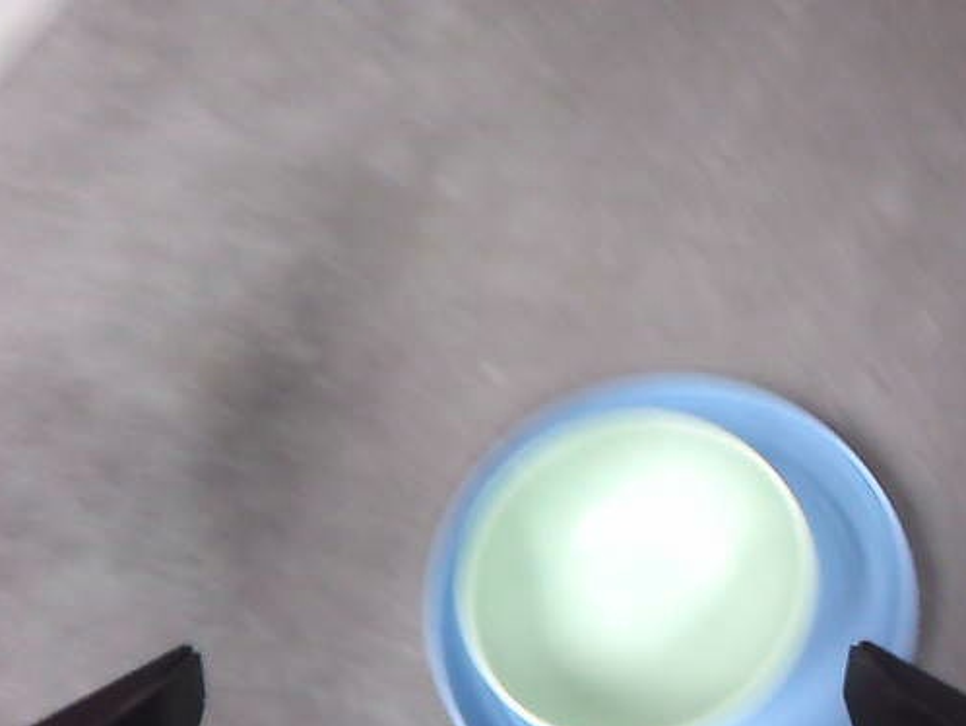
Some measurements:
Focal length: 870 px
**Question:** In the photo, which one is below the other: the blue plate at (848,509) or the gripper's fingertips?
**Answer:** the gripper's fingertips

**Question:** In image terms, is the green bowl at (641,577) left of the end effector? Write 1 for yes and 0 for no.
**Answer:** 0

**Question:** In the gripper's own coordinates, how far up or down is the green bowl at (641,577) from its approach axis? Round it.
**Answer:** 12 cm down

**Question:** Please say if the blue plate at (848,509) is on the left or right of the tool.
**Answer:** right

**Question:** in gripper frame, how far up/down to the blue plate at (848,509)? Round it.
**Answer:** 8 cm down

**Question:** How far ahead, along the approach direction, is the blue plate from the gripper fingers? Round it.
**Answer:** 23 cm

